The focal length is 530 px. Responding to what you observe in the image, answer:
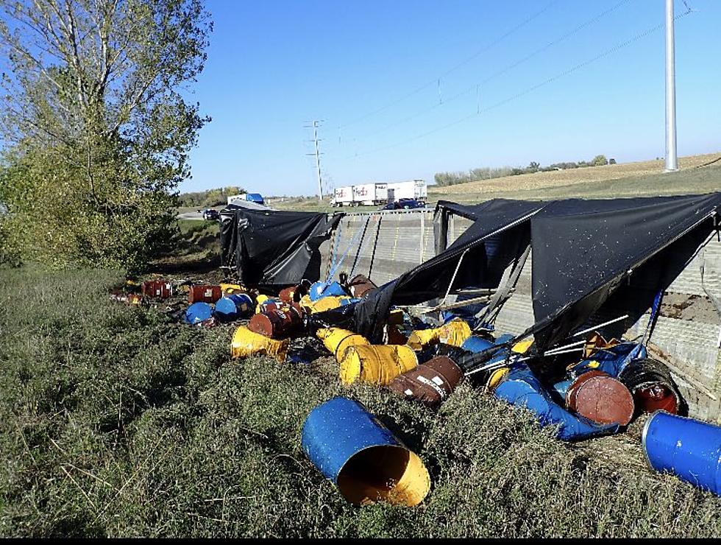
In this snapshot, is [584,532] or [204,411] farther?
[204,411]

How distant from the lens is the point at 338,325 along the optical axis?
7516mm

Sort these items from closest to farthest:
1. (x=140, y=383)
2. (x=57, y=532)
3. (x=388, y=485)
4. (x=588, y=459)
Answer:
1. (x=57, y=532)
2. (x=388, y=485)
3. (x=588, y=459)
4. (x=140, y=383)

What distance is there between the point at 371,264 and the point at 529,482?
336 inches

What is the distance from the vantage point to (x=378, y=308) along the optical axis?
697 centimetres

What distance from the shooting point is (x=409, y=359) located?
19.2 ft

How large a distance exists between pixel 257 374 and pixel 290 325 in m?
1.90

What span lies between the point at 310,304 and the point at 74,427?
18.2ft

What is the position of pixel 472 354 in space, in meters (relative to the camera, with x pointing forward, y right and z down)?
(5.74, 1.22, 0.89)

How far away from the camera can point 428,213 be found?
34.4 ft

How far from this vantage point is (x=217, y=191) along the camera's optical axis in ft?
240

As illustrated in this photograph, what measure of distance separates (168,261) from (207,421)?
16.8 meters

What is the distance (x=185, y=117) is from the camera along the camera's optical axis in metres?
17.2

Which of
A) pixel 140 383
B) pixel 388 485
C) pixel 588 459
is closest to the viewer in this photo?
pixel 388 485

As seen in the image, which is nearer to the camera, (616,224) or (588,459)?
(588,459)

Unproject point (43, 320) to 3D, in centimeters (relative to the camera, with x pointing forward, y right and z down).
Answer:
(783, -468, 70)

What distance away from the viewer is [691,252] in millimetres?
5633

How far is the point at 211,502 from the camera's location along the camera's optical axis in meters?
3.21

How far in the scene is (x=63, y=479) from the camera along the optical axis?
3.57m

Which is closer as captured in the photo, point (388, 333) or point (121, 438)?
point (121, 438)

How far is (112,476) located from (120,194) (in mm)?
13322

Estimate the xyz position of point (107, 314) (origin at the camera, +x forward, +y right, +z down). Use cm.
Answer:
(832, -397, 66)

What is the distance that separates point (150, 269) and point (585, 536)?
1716 cm
